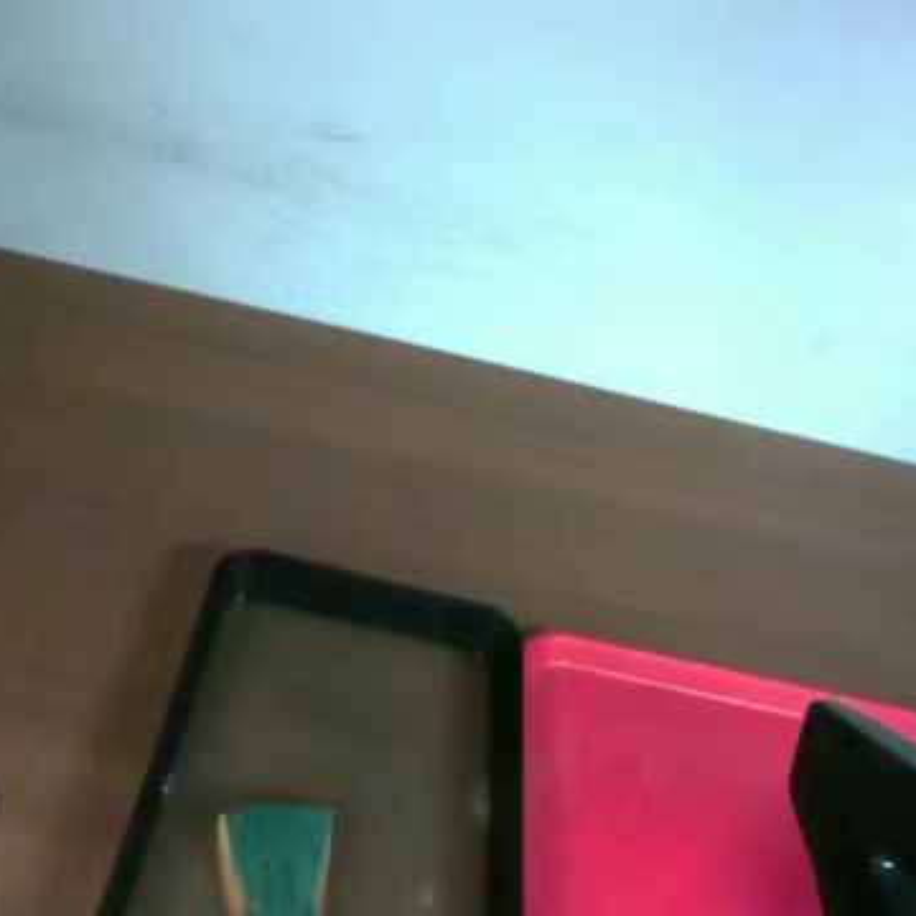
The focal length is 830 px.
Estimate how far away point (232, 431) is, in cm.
61.5
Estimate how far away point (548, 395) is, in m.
0.743
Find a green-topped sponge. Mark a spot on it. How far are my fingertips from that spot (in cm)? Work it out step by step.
Where the fingertips would meet: at (390, 752), depth ≈ 9.5 cm
Green-topped sponge: at (270, 835), depth ≈ 38.6 cm
Forward = object depth - fingertip depth = 38.6 - 9.5 = 29.1 cm
Right of the fingertips ≈ -5.9 cm
Down from the fingertips ≈ 14.2 cm
Distance = √(forward² + right² + down²) = √(29.1² + (-5.9)² + 14.2²) = 32.9 cm
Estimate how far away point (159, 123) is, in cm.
62.3
